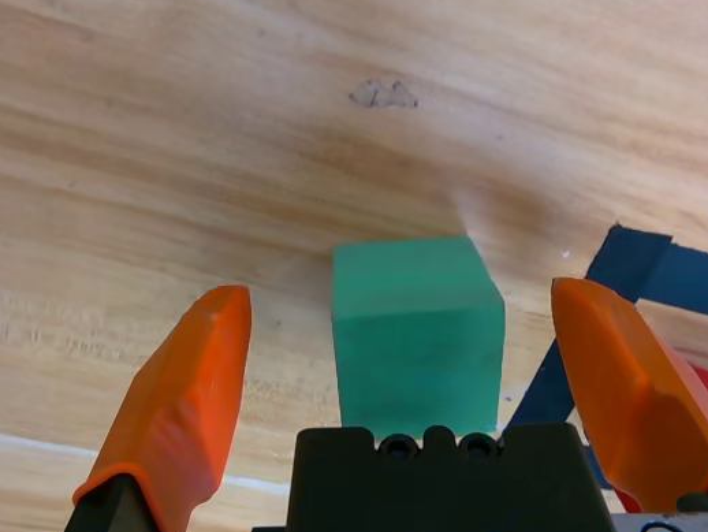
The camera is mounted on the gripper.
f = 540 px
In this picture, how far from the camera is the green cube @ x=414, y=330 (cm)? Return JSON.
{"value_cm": 12.3}

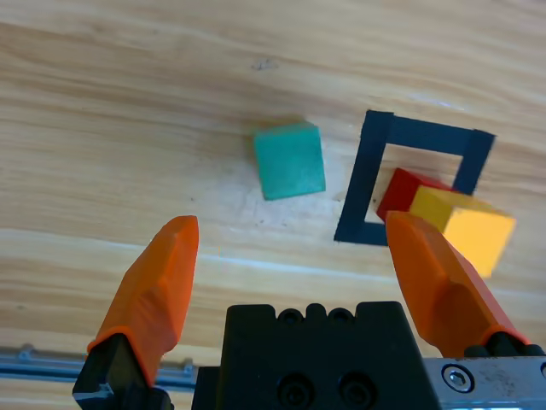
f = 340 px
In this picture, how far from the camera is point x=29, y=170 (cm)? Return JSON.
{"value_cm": 23.3}

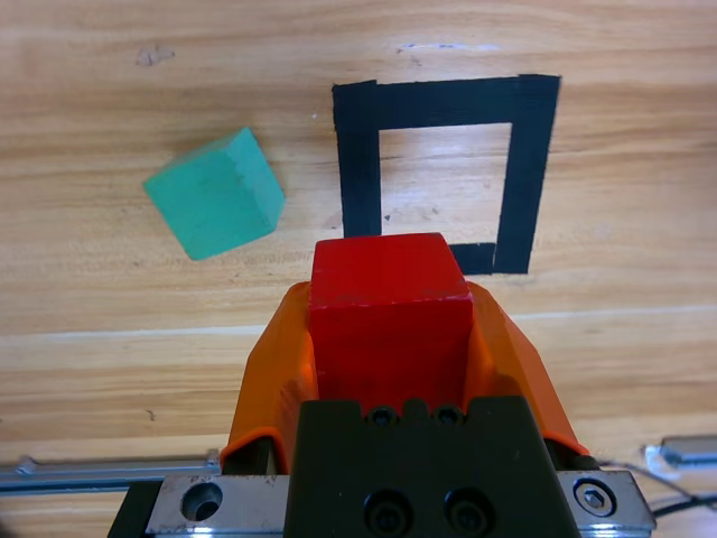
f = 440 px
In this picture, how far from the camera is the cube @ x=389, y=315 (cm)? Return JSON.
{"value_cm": 10.7}

